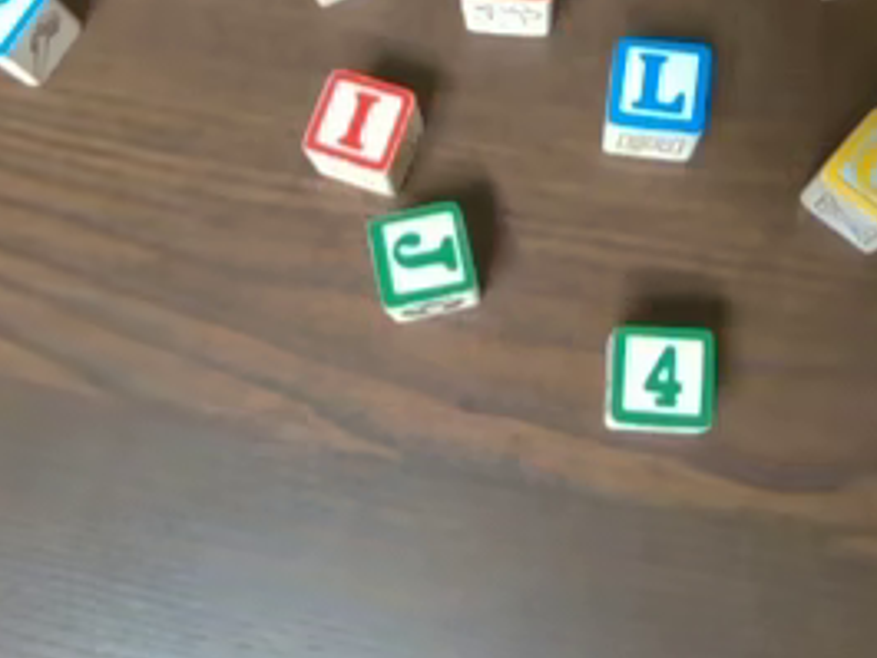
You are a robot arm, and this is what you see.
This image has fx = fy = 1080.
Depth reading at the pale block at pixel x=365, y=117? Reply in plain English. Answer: Roughly 13.8 inches from the viewpoint.
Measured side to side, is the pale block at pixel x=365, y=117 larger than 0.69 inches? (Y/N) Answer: Y
